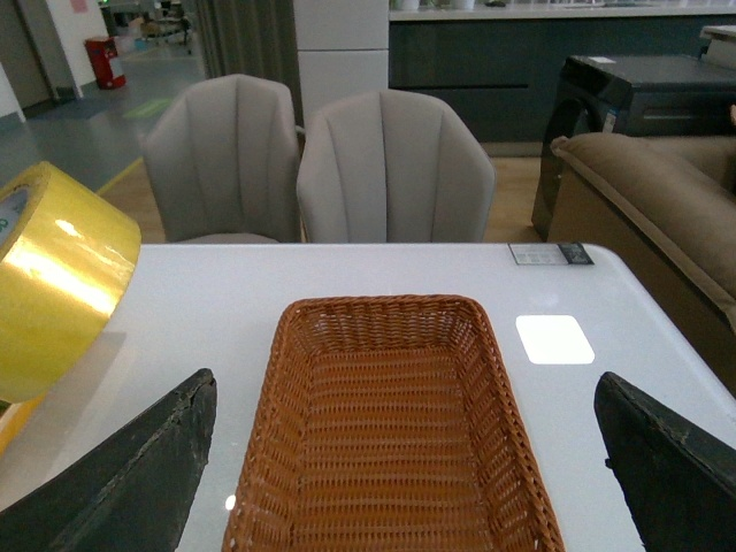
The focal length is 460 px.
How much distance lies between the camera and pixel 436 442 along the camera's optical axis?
1.528ft

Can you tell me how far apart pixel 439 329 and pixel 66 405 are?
0.454 m

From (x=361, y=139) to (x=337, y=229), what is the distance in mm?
212

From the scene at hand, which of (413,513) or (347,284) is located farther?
(347,284)

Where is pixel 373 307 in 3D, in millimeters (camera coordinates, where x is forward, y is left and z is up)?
(567, -6, -33)

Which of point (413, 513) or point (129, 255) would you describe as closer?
point (129, 255)

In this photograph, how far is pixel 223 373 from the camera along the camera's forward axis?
56.1cm

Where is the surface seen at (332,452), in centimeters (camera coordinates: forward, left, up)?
(45.6, 3.5, -17.1)

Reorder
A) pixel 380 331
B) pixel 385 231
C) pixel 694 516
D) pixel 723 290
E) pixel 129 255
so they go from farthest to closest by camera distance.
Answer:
pixel 385 231
pixel 723 290
pixel 380 331
pixel 129 255
pixel 694 516

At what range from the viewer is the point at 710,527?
7.0 centimetres

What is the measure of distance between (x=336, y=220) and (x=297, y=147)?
254 millimetres

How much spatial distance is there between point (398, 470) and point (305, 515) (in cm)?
9.6

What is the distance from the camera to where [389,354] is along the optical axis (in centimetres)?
57.2

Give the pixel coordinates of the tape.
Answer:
[58,277]

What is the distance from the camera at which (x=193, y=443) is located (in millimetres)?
88

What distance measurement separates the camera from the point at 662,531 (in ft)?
0.256

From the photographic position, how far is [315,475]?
434 millimetres

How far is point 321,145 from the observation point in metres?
1.007

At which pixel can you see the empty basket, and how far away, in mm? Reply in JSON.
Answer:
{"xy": [391, 450], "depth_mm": 458}
